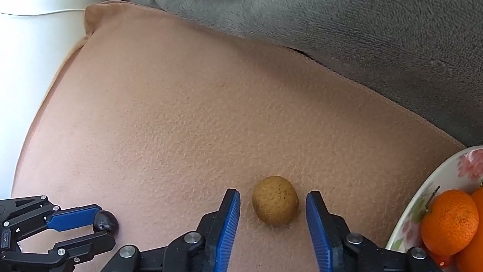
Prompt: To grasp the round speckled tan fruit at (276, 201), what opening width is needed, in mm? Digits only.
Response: 26

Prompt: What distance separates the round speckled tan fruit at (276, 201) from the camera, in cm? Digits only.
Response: 11.7

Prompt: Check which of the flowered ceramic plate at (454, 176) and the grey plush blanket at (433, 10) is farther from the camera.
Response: flowered ceramic plate

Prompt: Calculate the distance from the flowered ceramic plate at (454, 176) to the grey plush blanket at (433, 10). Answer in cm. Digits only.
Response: 10.4

